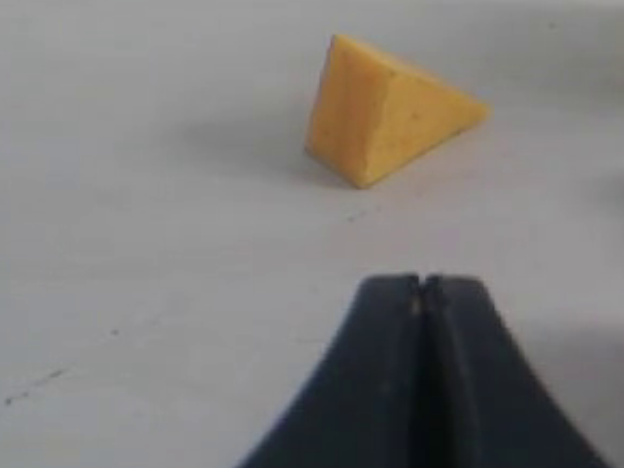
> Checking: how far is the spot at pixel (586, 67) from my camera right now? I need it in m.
I'd estimate 0.445 meters.
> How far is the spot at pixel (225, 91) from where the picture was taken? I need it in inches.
It's about 17.6 inches away.
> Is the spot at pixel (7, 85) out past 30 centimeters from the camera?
yes
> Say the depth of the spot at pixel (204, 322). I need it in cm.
The spot at pixel (204, 322) sits about 35.7 centimeters away.
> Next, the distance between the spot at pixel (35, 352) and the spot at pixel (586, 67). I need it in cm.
Best guess: 24.6 centimeters.
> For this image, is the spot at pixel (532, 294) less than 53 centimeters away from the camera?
yes
